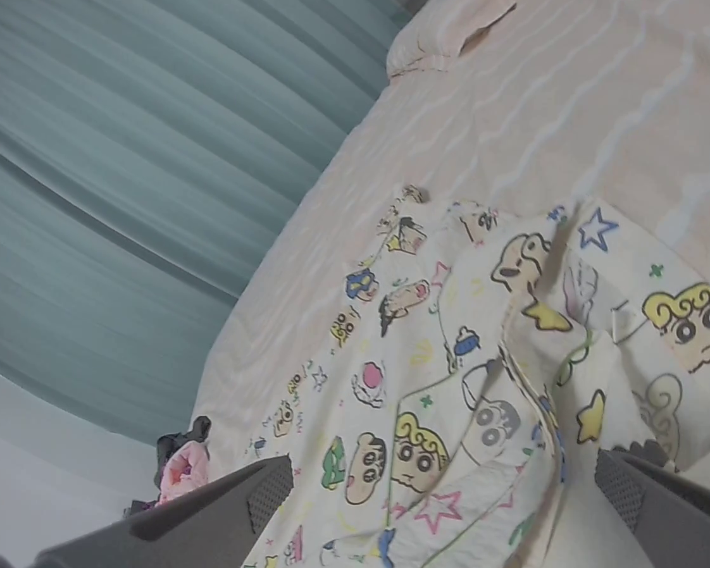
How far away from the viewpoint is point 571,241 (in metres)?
0.156

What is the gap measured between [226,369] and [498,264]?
942 millimetres

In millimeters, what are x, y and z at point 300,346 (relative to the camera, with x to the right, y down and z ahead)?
(-78, 87, 462)

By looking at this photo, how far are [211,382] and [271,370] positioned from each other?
2.396 ft

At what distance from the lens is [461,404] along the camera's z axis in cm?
17.5

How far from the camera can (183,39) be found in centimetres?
120.7

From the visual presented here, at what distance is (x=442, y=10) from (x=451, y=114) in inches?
14.57

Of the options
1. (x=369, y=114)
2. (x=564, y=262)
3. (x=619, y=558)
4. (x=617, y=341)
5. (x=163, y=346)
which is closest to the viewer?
(x=619, y=558)

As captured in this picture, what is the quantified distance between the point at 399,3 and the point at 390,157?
125.6 centimetres

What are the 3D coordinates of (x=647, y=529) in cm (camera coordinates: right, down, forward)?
(6.6, 6.0, 4.5)

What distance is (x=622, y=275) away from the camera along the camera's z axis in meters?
0.123

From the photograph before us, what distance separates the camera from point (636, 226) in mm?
123

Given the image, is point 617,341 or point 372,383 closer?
point 617,341

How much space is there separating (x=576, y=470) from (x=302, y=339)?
40.0cm

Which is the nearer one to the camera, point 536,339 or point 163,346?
point 536,339

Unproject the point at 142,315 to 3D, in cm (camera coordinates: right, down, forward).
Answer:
(-122.7, 16.7, 177.2)

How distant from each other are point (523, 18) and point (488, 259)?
53.7cm

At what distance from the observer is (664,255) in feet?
0.350

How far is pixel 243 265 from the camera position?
5.696 ft

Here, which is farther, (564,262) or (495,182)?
(495,182)

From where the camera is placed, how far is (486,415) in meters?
0.163

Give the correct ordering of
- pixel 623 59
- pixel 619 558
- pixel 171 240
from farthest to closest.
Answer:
pixel 171 240 → pixel 623 59 → pixel 619 558

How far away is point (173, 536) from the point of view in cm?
5.0
